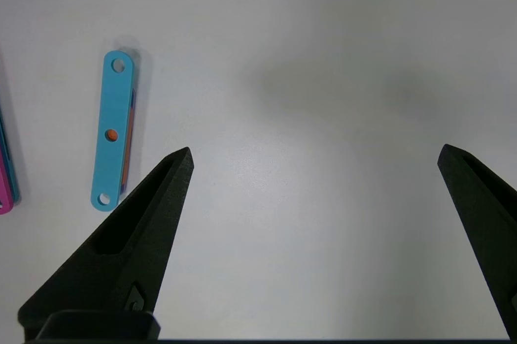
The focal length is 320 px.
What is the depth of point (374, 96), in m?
0.241
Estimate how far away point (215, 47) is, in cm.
23.1
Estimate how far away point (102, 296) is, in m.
0.067
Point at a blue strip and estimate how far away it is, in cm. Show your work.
Pixel: (117, 89)
Opposite edges: (105, 210), (121, 51)
Apparent span = sqrt((121 - 105)^2 + (210 - 51)^2) = 160 px
Actual span ≈ 11.9 cm
Distance from the camera = focal length * actual span / apparent span = 320 * 11.9 / 160 = 23.8 cm
